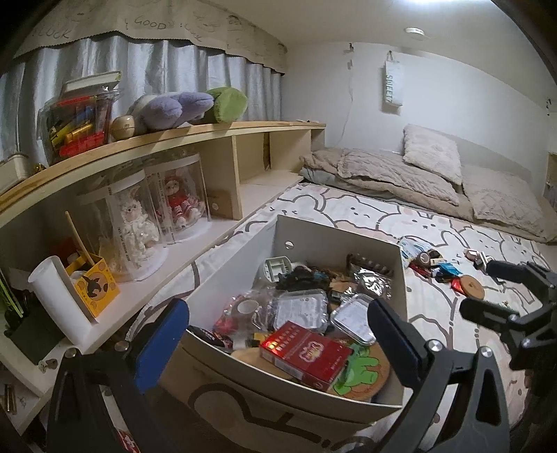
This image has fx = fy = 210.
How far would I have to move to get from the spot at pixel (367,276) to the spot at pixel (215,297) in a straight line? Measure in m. 0.240 metres
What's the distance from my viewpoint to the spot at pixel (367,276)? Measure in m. 0.325 metres
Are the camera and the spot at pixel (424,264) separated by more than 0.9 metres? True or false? false
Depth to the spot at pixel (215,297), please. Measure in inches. 11.4 inches
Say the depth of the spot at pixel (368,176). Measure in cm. 92.0 centimetres
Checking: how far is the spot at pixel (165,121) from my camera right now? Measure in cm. 27.9 centimetres
